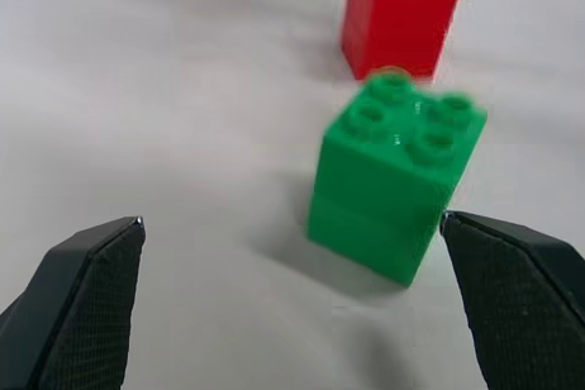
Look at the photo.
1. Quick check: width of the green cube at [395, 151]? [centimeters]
3.0
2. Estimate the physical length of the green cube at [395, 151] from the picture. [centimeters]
4.5
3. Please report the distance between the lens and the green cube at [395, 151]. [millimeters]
110
